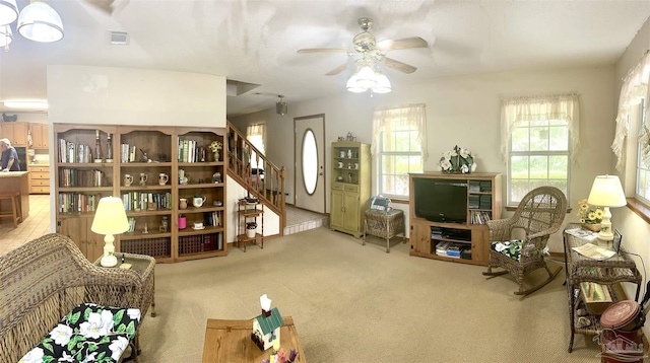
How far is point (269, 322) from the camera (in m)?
1.996
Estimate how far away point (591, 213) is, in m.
3.419
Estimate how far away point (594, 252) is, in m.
2.621
